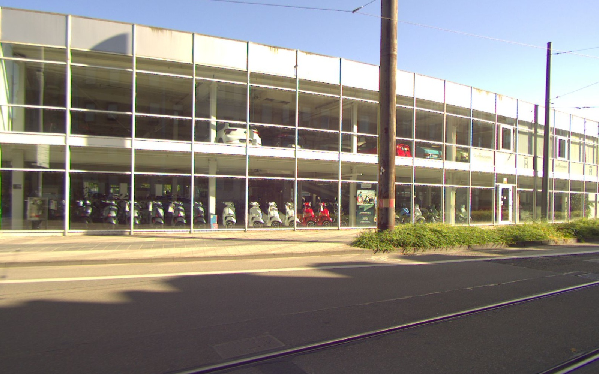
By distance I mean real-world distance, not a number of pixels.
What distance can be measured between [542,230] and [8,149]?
1970 centimetres

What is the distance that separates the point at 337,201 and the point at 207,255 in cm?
777

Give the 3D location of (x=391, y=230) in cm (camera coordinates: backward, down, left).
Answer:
(-1152, 129, -285)

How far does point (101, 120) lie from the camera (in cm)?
2361

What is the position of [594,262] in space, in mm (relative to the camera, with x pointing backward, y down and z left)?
(-8858, 1715, -6906)

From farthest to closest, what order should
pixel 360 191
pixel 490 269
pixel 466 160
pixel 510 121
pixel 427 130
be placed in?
pixel 427 130, pixel 510 121, pixel 466 160, pixel 360 191, pixel 490 269

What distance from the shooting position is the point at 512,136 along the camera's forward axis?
2194 cm

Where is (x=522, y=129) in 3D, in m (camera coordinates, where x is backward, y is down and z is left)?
(-22.89, -3.31, -13.46)

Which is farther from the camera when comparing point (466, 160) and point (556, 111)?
point (556, 111)

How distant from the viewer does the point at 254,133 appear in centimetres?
1524

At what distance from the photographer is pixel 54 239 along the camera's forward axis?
34.0 feet

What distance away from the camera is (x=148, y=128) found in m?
24.8

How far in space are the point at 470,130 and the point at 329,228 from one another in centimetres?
1479

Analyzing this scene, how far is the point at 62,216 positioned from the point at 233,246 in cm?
654

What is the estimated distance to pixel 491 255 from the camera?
960 cm

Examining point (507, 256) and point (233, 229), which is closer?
point (507, 256)

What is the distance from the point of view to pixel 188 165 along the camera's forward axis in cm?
1618

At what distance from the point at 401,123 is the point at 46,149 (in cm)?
1880

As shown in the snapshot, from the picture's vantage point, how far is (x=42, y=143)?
12533 mm

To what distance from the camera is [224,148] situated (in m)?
13.8

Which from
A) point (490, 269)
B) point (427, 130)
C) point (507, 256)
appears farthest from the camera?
point (427, 130)

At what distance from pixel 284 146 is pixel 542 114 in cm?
1778

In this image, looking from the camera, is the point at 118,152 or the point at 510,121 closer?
the point at 118,152
